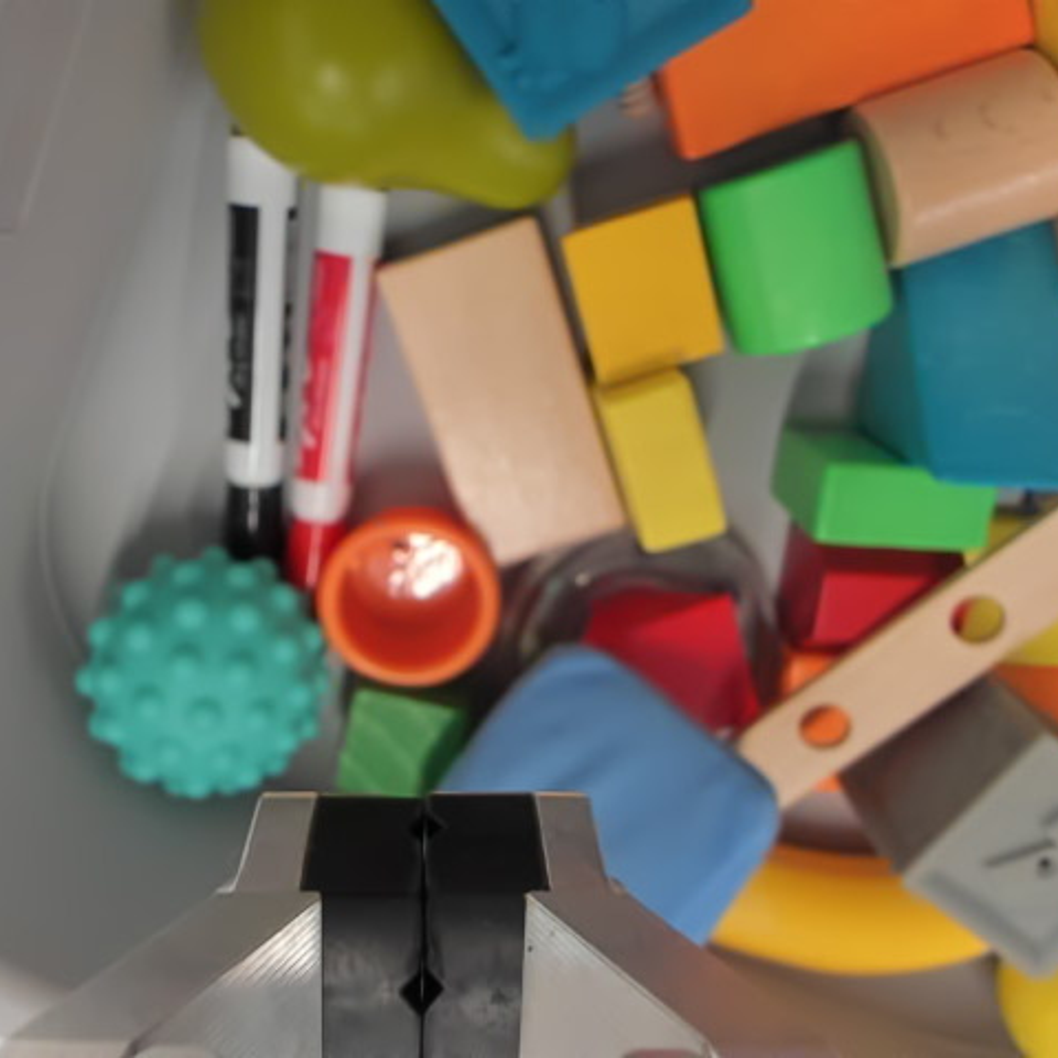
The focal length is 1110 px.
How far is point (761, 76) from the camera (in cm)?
28.1
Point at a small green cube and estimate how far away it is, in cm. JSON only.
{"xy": [840, 486], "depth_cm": 29.2}
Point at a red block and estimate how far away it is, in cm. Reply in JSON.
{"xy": [679, 638], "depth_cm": 31.0}
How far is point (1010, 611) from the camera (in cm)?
30.0
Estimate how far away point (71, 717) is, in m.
0.317
